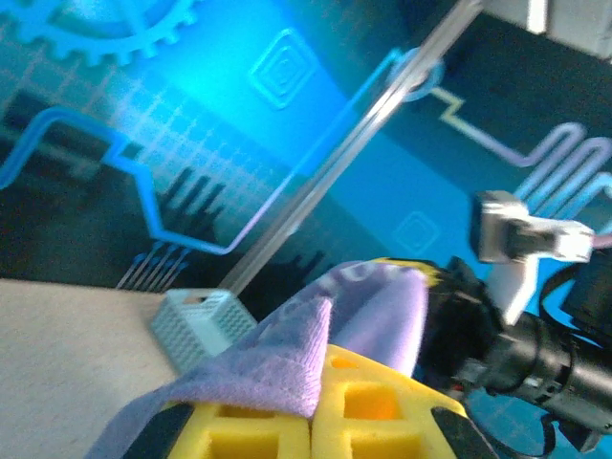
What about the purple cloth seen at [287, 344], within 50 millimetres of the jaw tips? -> yes
